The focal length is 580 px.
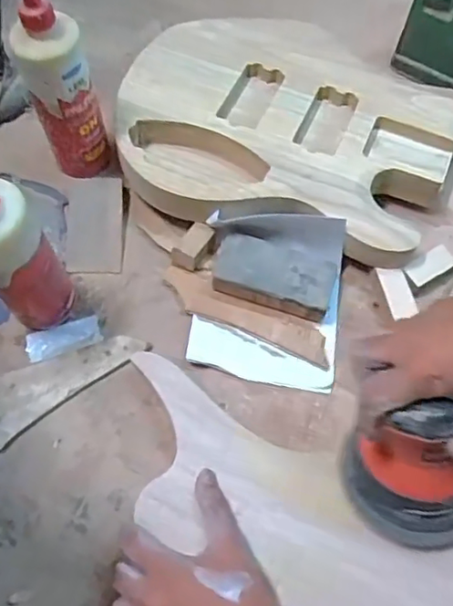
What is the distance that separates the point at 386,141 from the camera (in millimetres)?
655

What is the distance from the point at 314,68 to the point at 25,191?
372 millimetres

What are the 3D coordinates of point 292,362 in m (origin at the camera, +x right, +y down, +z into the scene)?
(0.066, 0.059, 0.580)

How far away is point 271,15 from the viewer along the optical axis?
2.480ft

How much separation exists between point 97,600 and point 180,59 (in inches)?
22.61

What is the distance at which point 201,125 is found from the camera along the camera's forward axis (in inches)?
25.08

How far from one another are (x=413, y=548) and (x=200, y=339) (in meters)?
0.264

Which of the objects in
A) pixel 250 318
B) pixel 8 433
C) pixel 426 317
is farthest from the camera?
pixel 250 318

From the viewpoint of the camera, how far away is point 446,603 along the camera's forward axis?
1.498 ft

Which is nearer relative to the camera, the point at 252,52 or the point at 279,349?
the point at 279,349

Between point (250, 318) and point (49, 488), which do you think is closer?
point (49, 488)

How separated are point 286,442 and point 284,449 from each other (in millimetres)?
30

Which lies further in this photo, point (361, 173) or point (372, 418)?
point (361, 173)

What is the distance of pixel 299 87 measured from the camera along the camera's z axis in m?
0.672

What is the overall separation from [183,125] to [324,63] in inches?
7.80

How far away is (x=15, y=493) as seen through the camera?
1.722 feet

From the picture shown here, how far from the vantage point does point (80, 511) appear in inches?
20.65

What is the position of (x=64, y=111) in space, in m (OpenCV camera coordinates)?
(-0.164, -0.193, 0.575)

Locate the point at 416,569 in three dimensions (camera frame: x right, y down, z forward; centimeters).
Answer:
(15.2, 21.1, 46.8)

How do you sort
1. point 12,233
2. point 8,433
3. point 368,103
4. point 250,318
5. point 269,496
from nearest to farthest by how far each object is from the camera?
point 12,233 < point 269,496 < point 8,433 < point 250,318 < point 368,103

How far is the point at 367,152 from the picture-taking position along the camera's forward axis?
2.135 ft

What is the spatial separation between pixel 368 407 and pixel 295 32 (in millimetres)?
535

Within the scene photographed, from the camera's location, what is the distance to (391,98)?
2.180 ft
